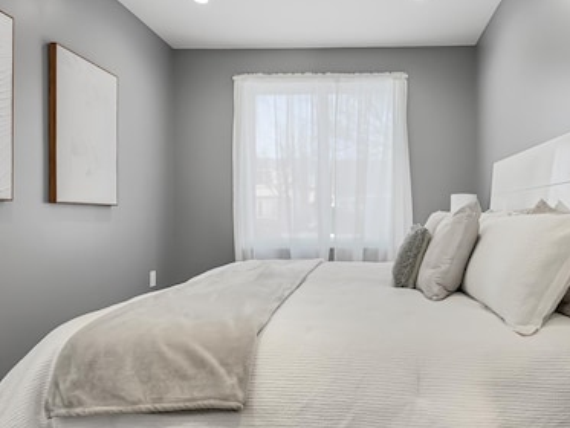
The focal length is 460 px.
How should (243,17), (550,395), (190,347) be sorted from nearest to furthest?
(550,395)
(190,347)
(243,17)

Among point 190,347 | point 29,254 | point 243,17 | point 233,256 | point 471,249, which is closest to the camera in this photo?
point 190,347

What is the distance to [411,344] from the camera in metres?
1.25

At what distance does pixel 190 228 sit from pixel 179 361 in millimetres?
3509

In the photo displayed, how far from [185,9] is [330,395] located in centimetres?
349

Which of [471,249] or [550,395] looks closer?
[550,395]

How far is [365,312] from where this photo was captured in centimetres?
155

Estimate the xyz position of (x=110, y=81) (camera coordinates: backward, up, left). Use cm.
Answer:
(-366, 97, 125)

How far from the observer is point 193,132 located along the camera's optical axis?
477cm

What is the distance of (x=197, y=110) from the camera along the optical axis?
475 centimetres

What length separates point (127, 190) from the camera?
3978 millimetres

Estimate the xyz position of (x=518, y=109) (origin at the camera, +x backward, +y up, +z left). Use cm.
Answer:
(-292, 70, -157)

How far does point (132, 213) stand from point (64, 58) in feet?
4.35

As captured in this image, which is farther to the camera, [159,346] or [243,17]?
[243,17]

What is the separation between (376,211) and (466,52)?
1.73m

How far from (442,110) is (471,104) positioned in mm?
277

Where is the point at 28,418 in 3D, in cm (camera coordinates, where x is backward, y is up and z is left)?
(-138, -56, 68)

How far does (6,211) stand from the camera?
108 inches

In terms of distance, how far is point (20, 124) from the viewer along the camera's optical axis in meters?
2.84

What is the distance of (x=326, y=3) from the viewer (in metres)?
3.54

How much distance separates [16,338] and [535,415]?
8.88 ft

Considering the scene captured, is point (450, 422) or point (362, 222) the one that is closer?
point (450, 422)

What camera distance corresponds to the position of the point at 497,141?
11.3ft
